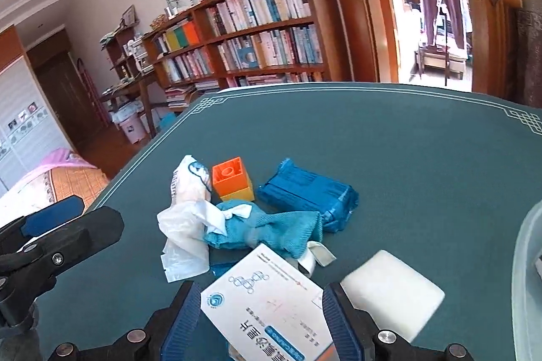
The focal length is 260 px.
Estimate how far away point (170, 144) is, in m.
0.46
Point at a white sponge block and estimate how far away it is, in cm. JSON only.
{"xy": [389, 303], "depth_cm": 12.9}
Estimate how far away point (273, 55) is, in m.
1.20
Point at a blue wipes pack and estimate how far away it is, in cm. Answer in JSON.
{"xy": [307, 190], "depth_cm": 23.0}
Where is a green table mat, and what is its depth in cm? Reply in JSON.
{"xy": [427, 151], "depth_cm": 24.4}
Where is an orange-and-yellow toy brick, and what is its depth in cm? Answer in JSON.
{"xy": [230, 179], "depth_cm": 24.8}
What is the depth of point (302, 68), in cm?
113.2
